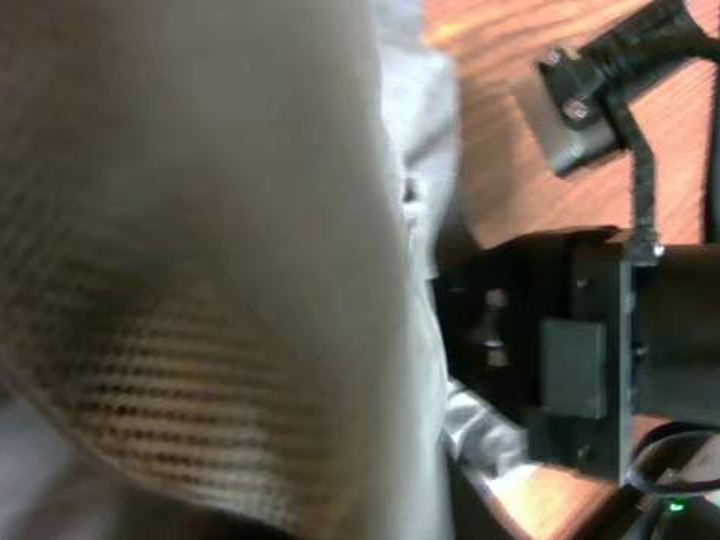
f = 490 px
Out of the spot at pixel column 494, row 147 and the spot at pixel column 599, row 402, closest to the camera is the spot at pixel column 599, row 402.
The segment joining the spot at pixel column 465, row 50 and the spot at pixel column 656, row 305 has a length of 13.5 cm.
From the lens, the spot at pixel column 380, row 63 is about 18.8 cm away.
